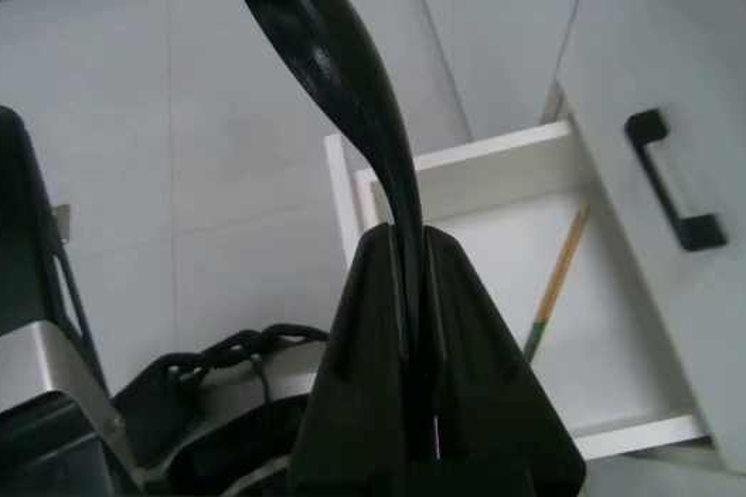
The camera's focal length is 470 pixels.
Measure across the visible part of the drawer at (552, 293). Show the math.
Physical size: about 32.5 cm
Edge pixels: (487, 140), (620, 452)
Size in the image = sqrt((620 - 487)^2 + (452 - 140)^2) = 339 px
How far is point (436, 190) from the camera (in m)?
0.556
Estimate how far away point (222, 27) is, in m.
1.372
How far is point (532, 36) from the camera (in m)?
0.514
